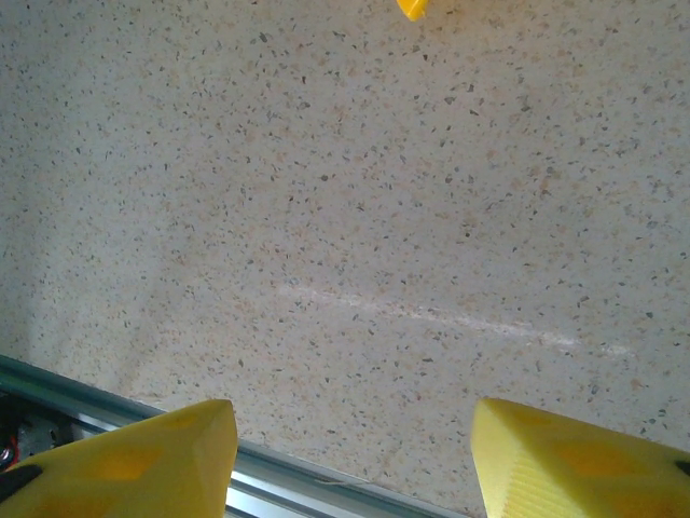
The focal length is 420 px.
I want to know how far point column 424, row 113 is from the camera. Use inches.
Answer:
About 7.5 inches from the camera.
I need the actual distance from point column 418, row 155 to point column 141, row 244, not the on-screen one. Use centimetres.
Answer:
The distance is about 19.2 centimetres.
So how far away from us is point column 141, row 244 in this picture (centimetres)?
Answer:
It's roughly 27.9 centimetres from the lens.
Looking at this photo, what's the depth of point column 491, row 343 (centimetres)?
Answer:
Depth: 21.2 centimetres.
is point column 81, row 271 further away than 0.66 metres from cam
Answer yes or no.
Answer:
No.
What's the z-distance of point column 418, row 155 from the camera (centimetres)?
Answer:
About 19.7 centimetres from the camera.
